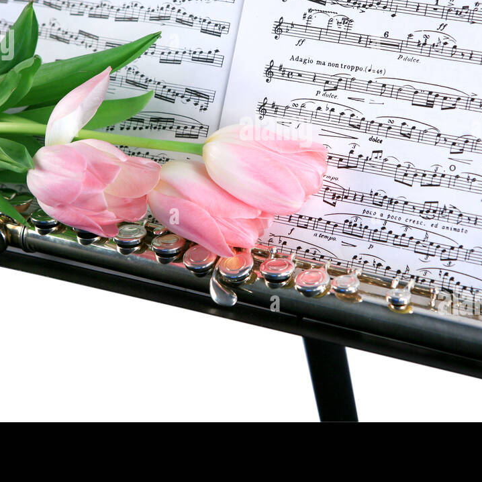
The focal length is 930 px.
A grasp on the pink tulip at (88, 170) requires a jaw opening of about 5.9 cm.
